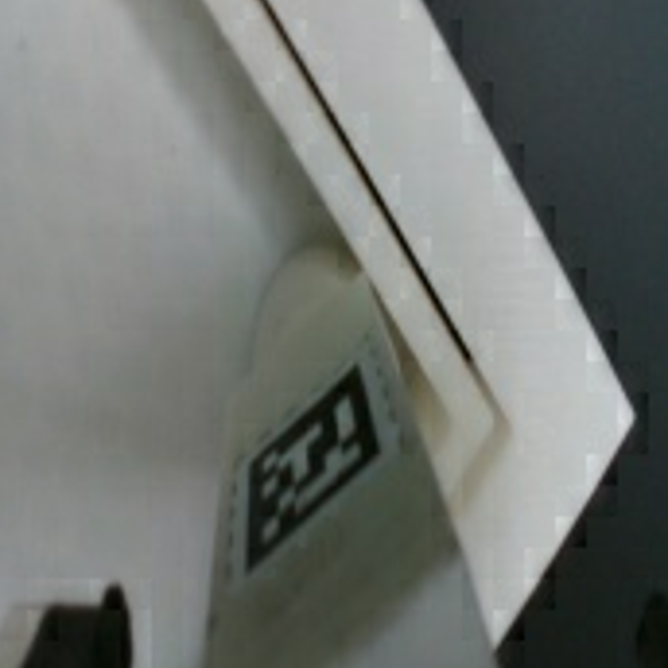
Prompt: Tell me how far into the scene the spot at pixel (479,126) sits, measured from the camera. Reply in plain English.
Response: Depth: 11.8 cm.

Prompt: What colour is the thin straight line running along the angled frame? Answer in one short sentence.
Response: The thin line is black.

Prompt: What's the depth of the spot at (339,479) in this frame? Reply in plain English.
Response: 8.2 cm, roughly.

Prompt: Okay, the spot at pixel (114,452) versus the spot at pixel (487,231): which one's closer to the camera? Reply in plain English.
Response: the spot at pixel (487,231)

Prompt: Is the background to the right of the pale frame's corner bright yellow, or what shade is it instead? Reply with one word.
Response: Grey

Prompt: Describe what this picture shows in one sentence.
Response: A blurry close-up shows a pale panel with a square marker printed on it, next to the corner of an off-white frame, with a dark surface to the right.

